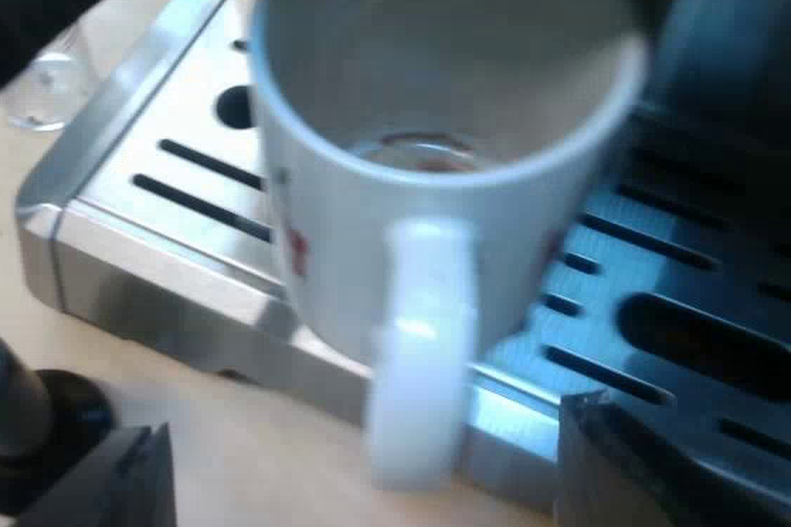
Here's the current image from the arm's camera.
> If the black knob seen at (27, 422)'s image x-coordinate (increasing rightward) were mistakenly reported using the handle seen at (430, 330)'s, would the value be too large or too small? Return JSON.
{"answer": "too large"}
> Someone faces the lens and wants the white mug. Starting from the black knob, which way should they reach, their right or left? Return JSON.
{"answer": "left"}
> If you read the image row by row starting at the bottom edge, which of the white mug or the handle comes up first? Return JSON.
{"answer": "the handle"}
